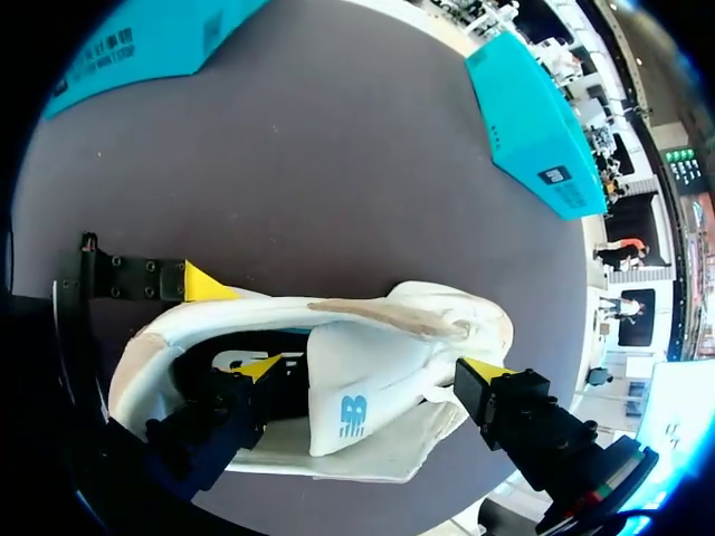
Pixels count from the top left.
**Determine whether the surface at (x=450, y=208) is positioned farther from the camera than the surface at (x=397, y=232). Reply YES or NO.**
YES

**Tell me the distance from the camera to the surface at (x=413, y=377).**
4.3 inches

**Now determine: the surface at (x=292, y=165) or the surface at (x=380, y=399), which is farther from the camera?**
the surface at (x=292, y=165)

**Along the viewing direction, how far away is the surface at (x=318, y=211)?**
7.0 inches

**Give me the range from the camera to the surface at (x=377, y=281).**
7.8 inches

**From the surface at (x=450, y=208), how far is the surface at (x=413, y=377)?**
7.8 inches

